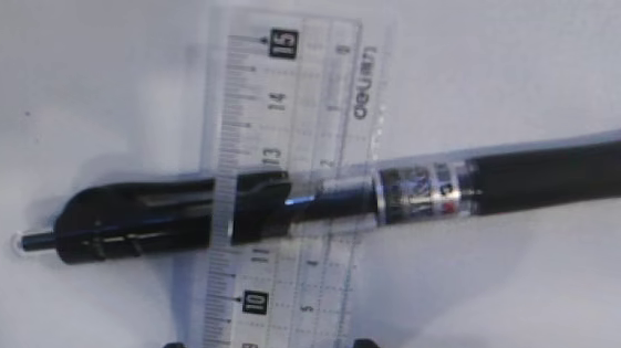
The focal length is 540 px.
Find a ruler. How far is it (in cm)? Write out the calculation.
Location: (285, 96)
Endpoints: (208, 268), (349, 278)
Span in pixels = √((349 − 208)² + (278 − 268)²) = 141 px
Real span ≈ 2.9 cm
Distance from the camera = focal length × real span / span in pixels = 540 × 2.9 / 141 = 11.1 cm
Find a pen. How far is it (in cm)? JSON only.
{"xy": [127, 220], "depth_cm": 11.0}
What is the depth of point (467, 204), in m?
0.105
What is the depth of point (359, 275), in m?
0.118
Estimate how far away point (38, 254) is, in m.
0.121
